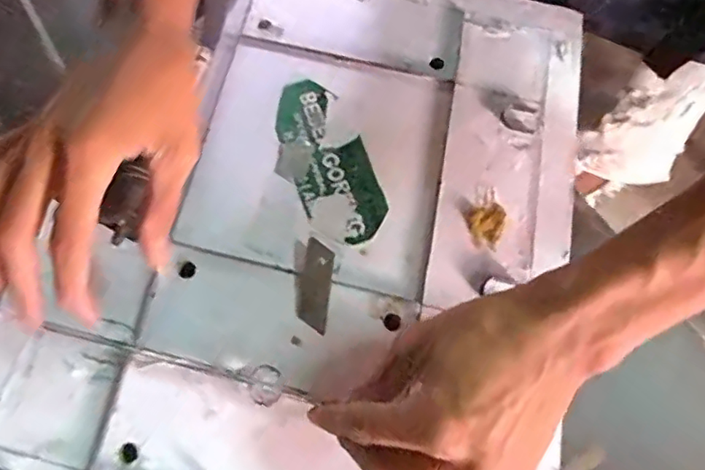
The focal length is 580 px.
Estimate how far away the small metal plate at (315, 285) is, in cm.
35.8
